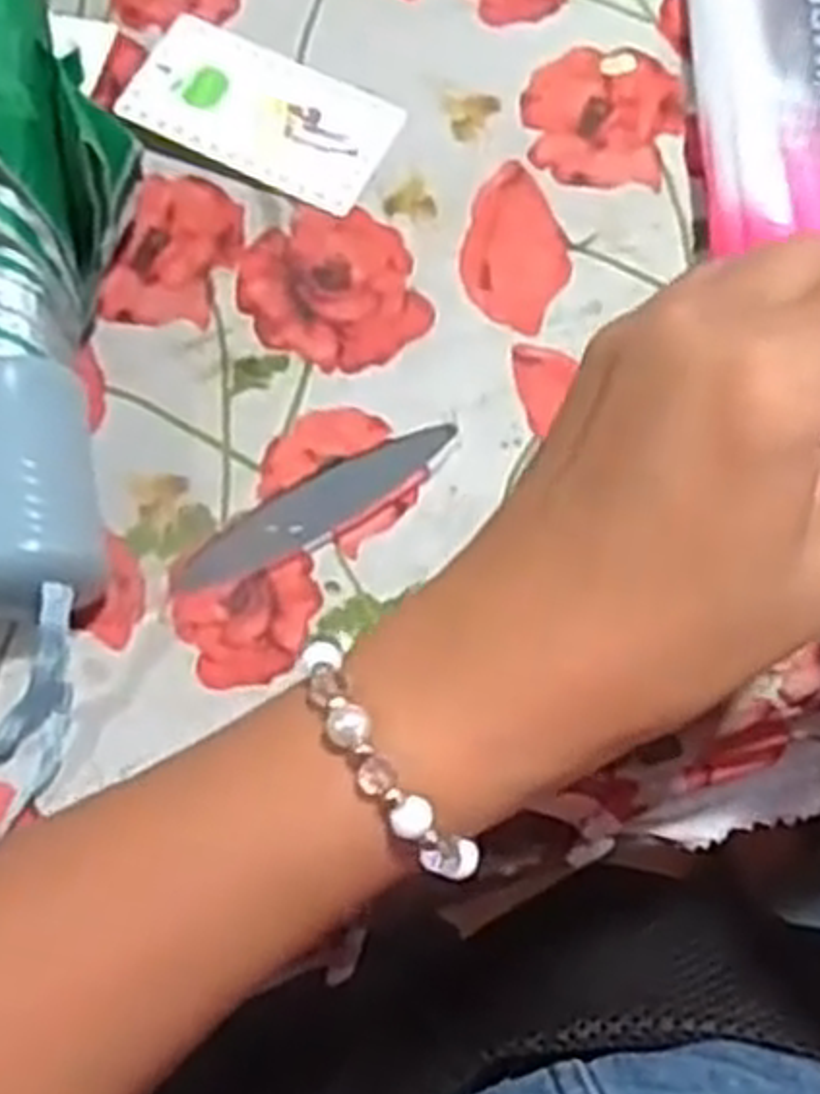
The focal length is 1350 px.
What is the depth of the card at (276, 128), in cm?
39.8
